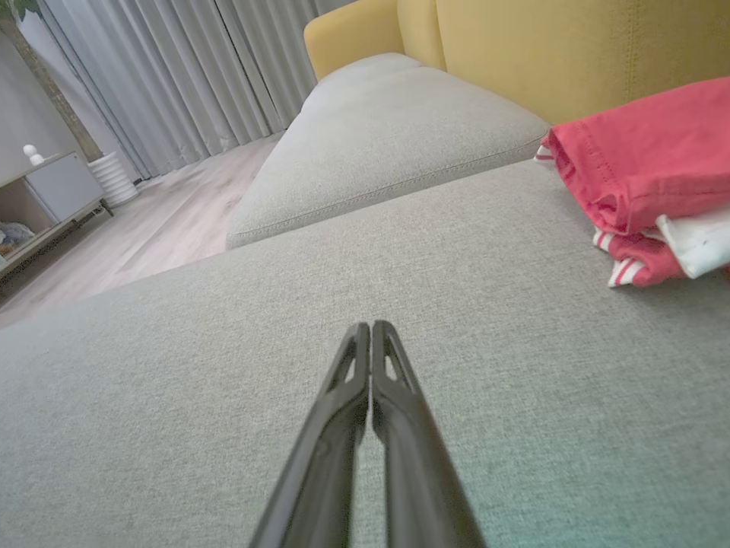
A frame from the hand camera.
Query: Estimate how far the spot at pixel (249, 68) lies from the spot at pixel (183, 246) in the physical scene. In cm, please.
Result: 228.0
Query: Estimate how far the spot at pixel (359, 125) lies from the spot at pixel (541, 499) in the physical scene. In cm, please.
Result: 73.9
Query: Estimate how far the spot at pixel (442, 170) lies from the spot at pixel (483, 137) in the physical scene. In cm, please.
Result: 8.1
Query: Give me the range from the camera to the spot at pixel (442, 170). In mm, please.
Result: 542
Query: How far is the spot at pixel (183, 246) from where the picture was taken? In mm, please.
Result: 1691
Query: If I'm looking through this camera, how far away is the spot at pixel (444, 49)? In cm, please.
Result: 136.8
